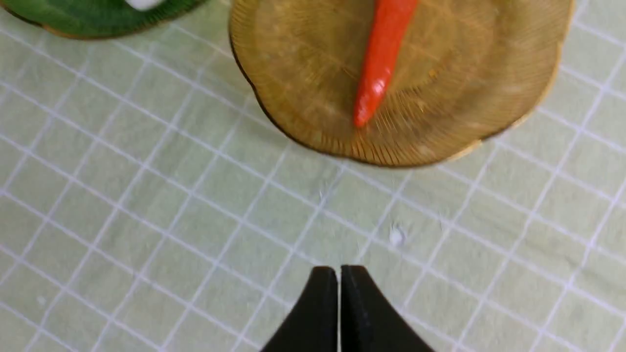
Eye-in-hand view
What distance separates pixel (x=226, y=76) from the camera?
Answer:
14.6 in
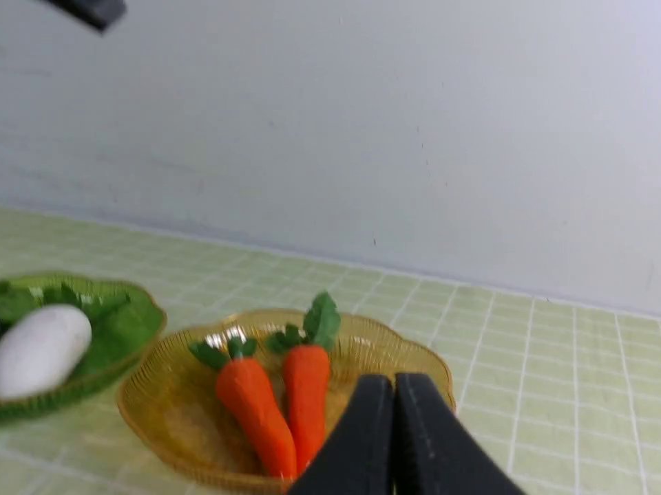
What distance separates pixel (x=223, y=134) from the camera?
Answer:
34.0 in
